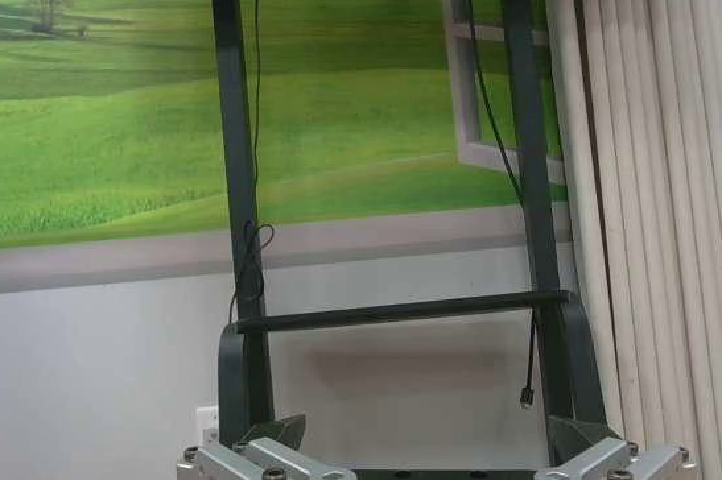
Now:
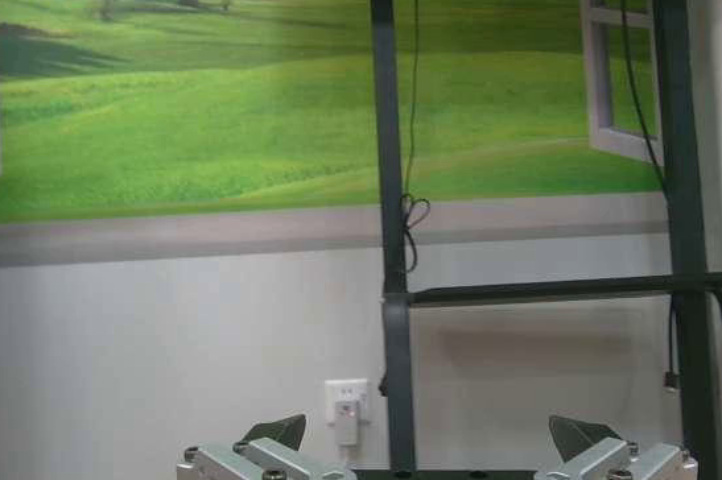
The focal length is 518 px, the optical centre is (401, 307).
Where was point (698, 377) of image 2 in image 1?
[558, 391]
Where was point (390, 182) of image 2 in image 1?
[236, 207]
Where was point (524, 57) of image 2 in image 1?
[388, 74]
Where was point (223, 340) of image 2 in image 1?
[90, 371]
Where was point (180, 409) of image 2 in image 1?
[47, 443]
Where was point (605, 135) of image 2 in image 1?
[472, 149]
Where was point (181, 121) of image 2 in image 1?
[39, 151]
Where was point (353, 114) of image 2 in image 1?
[216, 137]
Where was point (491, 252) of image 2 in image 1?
[360, 271]
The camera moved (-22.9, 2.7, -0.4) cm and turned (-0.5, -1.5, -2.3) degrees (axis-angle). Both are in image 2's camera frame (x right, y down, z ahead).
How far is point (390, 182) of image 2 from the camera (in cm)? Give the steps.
Match in image 1: (236, 207)
Lens distortion: small
Corrected for the turn = (236, 207) rotated by (0.5, 1.5, 2.3) degrees = (255, 197)
Disparity in x = 255 − 390 = -135 px
Pixels from centre = 255 − 401 = -146 px
Depth = (focal length × move right − pixels from centre × move ahead) / disparity = (518 × (-22.9) − (-146) × (-0.4)) / (-135) = (-11862.2 − 58.4) / (-135) = -11920.6 / (-135) = 88.3 cm
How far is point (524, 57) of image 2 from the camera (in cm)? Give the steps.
Match in image 1: (388, 74)
Lens distortion: small
Corrected for the turn = (388, 74) rotated by (0.5, 1.5, 2.3) degrees = (411, 68)
Disparity in x = 411 − 524 = -113 px
Pixels from centre = 411 − 401 = 10 px
Depth = (focal length × move right − pixels from centre × move ahead) / disparity = (518 × (-22.9) − 10 × (-0.4)) / (-113) = (-11862.2 − (-4)) / (-113) = -11858.2 / (-113) = 104.9 cm
